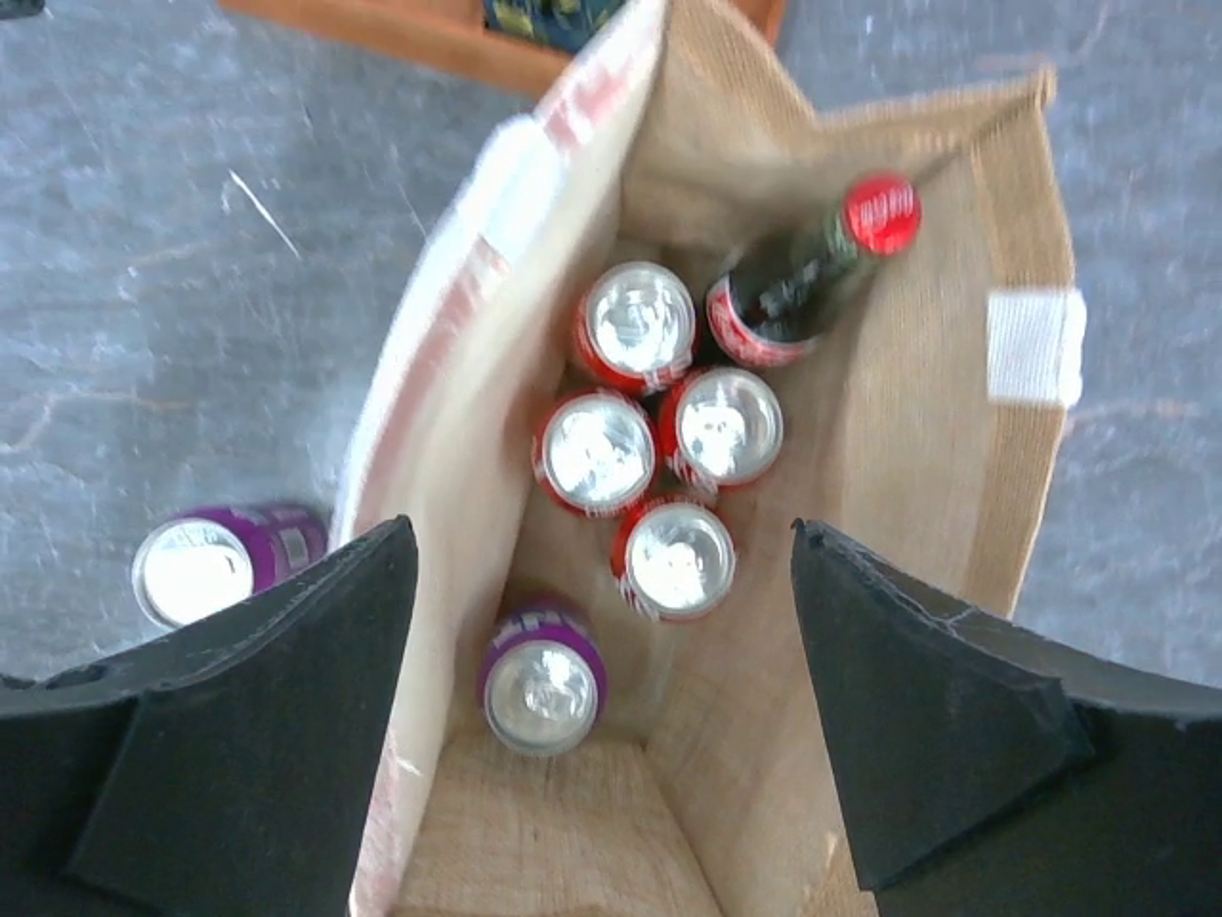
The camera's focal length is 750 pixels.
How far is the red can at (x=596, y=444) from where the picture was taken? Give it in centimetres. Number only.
36.0
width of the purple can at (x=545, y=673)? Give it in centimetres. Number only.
6.0
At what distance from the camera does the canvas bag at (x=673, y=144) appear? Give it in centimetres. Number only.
30.1
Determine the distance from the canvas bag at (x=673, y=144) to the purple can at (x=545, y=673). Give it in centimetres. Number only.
24.2
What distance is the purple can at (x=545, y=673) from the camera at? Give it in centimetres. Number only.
35.5
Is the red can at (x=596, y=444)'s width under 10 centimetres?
yes
